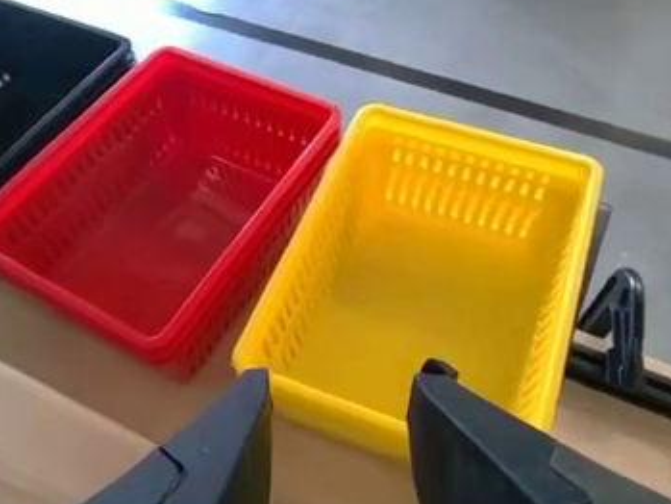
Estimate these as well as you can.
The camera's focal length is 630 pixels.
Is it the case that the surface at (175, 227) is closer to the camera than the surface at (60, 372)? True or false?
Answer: False
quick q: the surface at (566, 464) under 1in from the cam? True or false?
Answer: False
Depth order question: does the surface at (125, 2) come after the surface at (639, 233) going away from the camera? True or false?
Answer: True
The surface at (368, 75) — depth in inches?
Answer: I'd say 79.7in.
